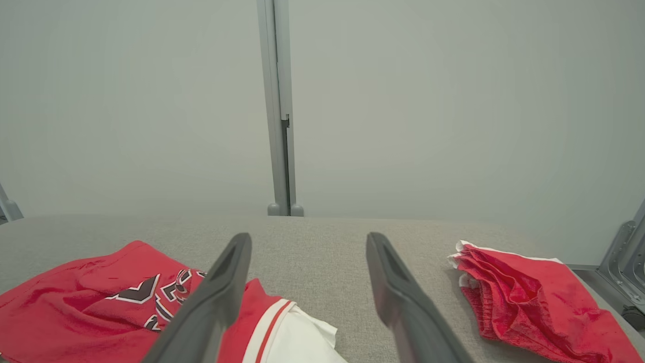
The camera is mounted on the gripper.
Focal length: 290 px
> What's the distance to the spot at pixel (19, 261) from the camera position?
Its depth is about 38.7 cm.
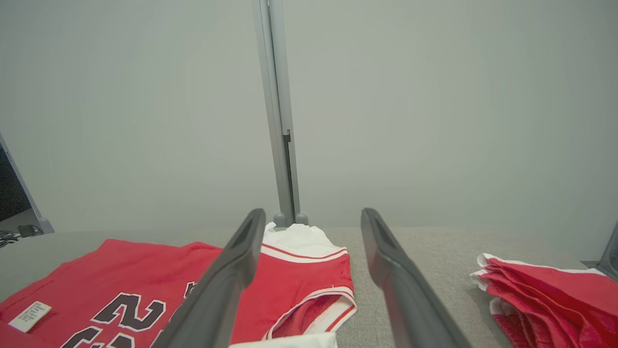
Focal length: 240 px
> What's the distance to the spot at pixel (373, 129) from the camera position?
Its depth is about 64.9 cm.
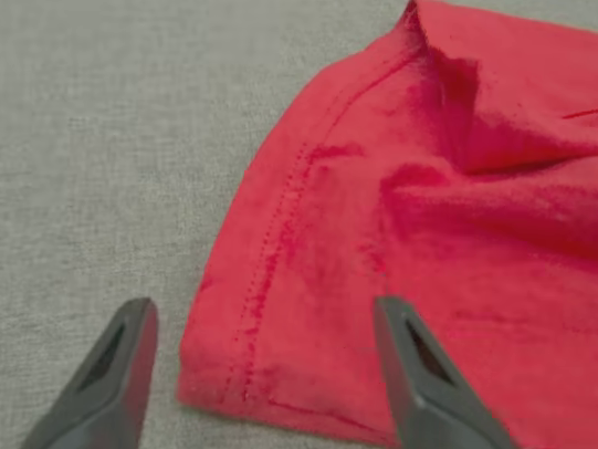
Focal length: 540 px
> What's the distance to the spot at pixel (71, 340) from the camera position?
Its depth is about 14.4 cm.
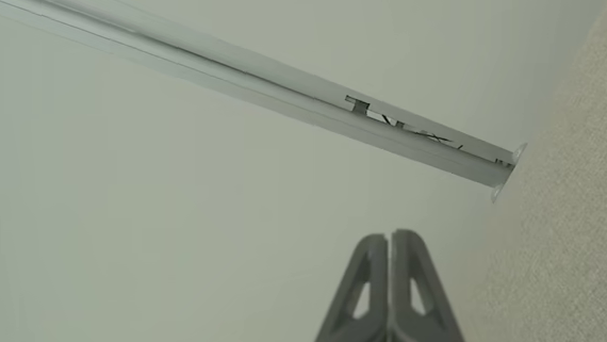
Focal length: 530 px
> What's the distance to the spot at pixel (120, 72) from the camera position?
Its depth is about 79.0 cm.
